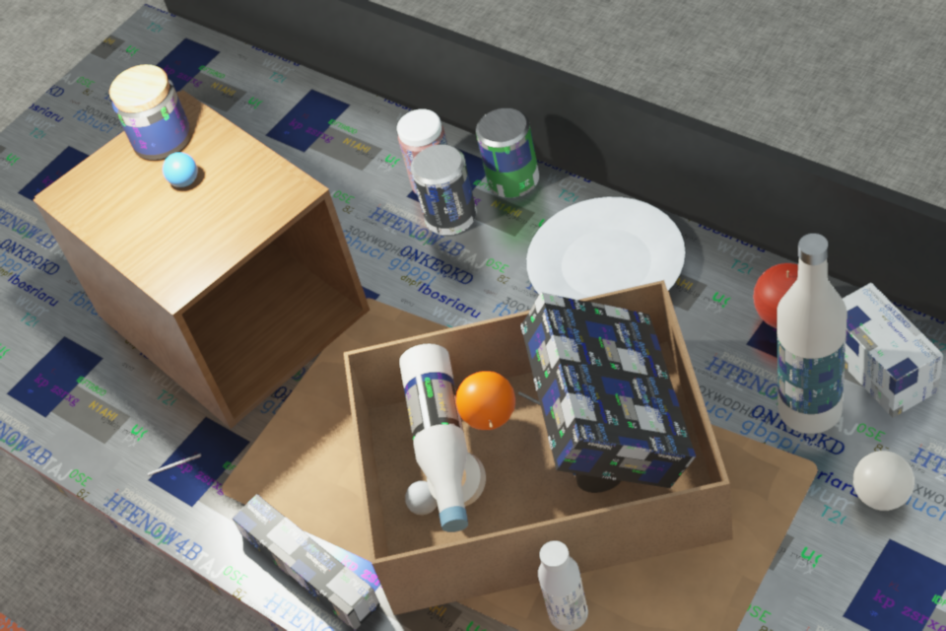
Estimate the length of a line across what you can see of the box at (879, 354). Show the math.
Real size ≈ 9.6 cm
Edges: (855, 378), (912, 324)
Apparent size = √((912 − 855)² + (378 − 324)²) = 79 px
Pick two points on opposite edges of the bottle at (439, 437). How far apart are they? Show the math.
Real size ≈ 5.8 cm
Edges: (414, 443), (464, 433)
Apparent size = √((464 − 414)² + (443 − 433)²) = 51 px
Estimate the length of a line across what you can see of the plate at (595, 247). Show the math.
Real size ≈ 20.6 cm
Edges: (528, 255), (681, 238)
Apparent size = √((681 − 528)² + (255 − 238)²) = 154 px
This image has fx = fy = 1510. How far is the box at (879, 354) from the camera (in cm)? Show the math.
Depth = focal length × real size / apparent size = 1510 × 9.6 / 79 = 183.5 cm
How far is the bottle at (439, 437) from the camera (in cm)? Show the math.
Depth = focal length × real size / apparent size = 1510 × 5.8 / 51 = 171.7 cm
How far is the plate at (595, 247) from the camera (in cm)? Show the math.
Depth = focal length × real size / apparent size = 1510 × 20.6 / 154 = 202.0 cm
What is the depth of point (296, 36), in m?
2.407
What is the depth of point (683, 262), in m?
1.971
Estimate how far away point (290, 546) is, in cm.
177.1
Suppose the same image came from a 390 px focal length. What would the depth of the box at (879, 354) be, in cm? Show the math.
Depth = focal length × real size / apparent size = 390 × 9.6 / 79 = 47.4 cm
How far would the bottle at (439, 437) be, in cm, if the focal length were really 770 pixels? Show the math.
Depth = focal length × real size / apparent size = 770 × 5.8 / 51 = 87.6 cm
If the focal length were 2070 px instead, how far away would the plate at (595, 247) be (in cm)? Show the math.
Depth = focal length × real size / apparent size = 2070 × 20.6 / 154 = 276.9 cm
